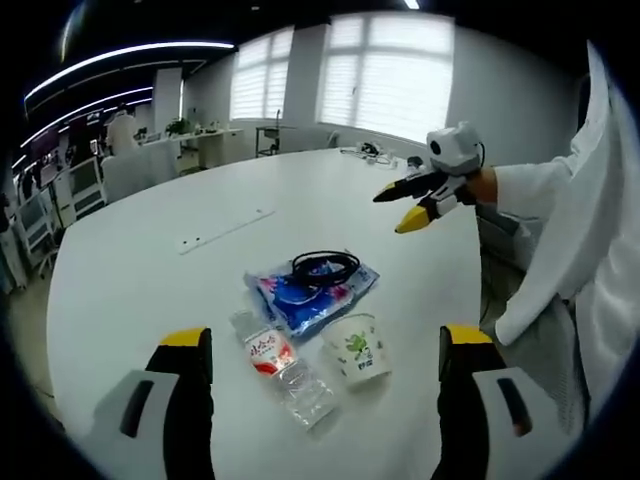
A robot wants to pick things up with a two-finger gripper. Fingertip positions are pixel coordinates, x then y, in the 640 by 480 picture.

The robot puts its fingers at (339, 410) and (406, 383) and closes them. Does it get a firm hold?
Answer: No

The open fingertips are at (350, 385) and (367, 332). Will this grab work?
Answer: No

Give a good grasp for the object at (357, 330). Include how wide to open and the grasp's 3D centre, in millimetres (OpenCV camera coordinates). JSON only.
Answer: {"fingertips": [[324, 361], [387, 345]], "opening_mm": 86, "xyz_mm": [39, 141, 229]}

